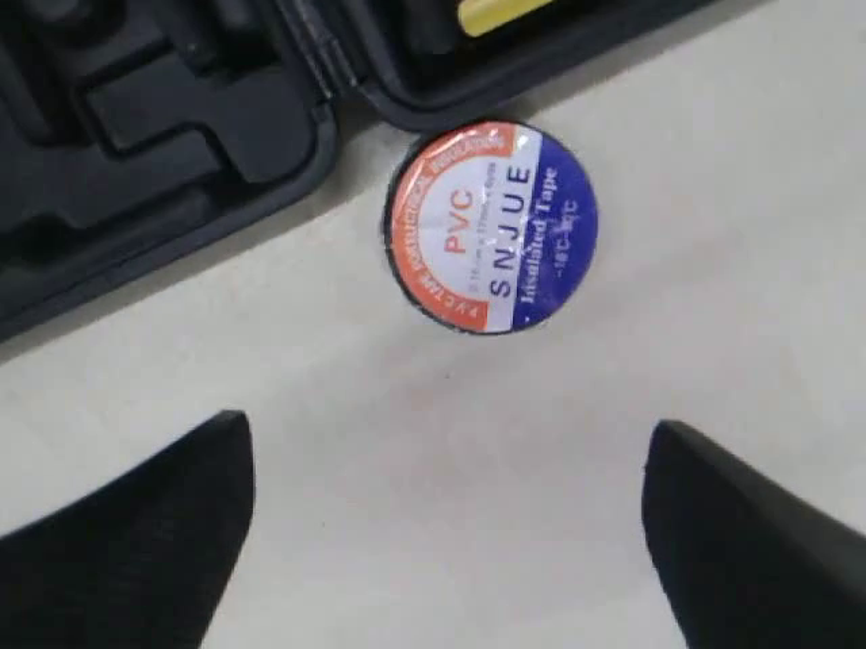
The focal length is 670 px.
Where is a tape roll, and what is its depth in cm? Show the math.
Location: (490, 222)
Opposite edges: (393, 268), (592, 189)
Span in the image = sqrt((592 - 393)**2 + (268 - 189)**2) = 214 px
Physical span ~ 5.1 cm
Depth = focal length * physical span / span in the image = 670 * 5.1 / 214 = 16.0 cm
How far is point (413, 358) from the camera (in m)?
0.185
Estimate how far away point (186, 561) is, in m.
0.082
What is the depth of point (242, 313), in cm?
18.1
